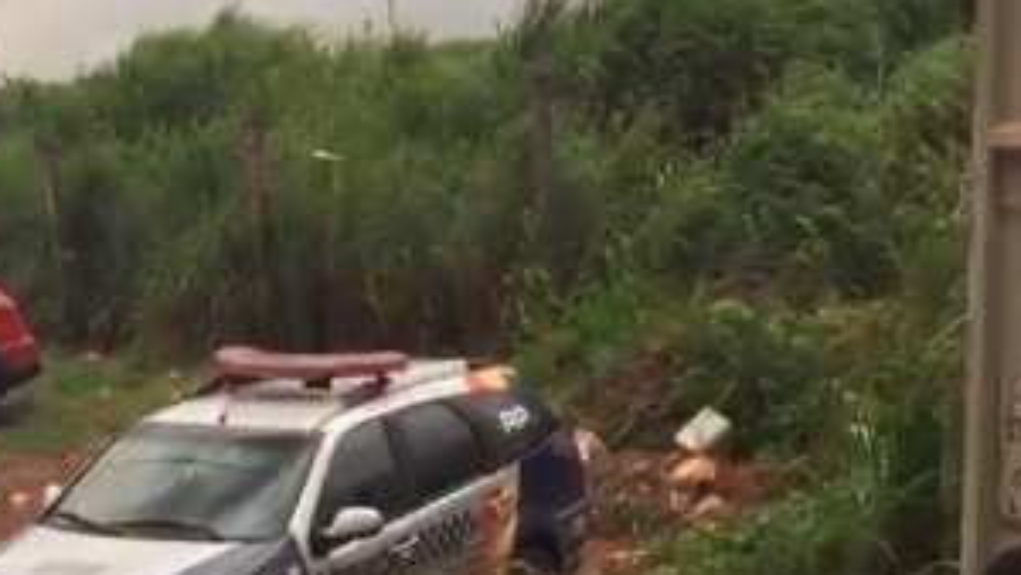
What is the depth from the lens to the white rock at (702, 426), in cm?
1446.1
